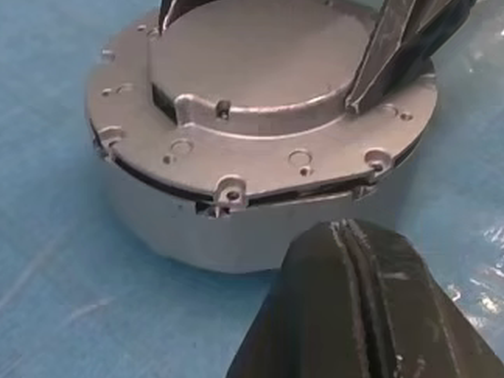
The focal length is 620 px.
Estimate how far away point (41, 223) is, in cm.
20.2
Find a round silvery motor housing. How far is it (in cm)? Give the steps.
Position in the image: (231, 145)
Edges: (104, 165), (434, 88)
Size in pixels = √((434 − 104)² + (165 − 88)²) = 339 px
Actual size ≈ 8.6 cm
Depth = focal length × actual size ÷ size in pixels = 620 × 8.6 ÷ 339 = 15.7 cm
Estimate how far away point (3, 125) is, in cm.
23.5
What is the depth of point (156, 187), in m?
0.145
